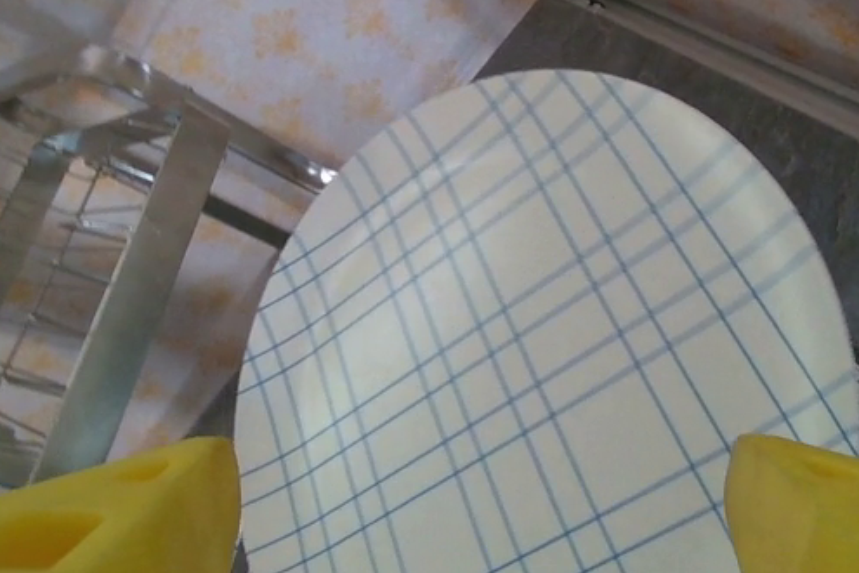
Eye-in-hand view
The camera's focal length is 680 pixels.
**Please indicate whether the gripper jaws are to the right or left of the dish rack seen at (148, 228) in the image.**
right

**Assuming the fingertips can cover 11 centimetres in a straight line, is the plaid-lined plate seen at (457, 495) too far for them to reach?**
yes

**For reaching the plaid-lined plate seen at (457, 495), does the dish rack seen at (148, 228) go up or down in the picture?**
down

